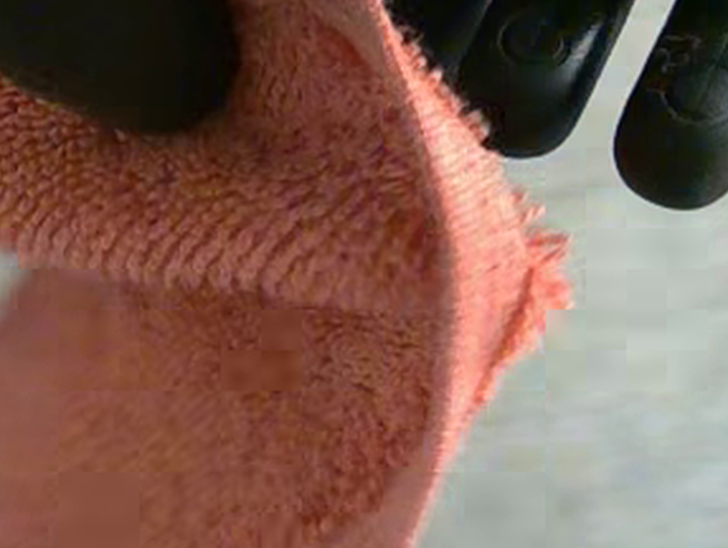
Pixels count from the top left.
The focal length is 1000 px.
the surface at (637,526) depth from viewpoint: 0.583 m
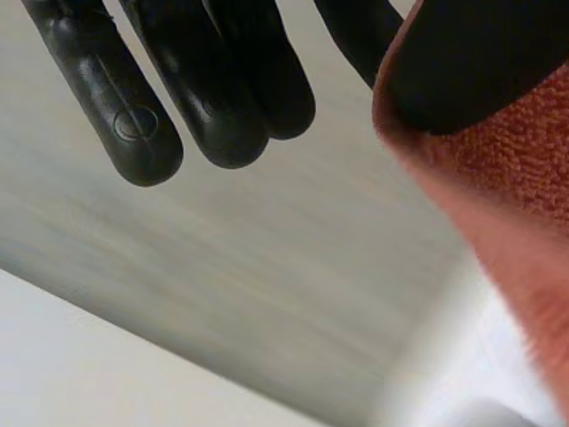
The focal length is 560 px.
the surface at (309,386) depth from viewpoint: 0.635 m
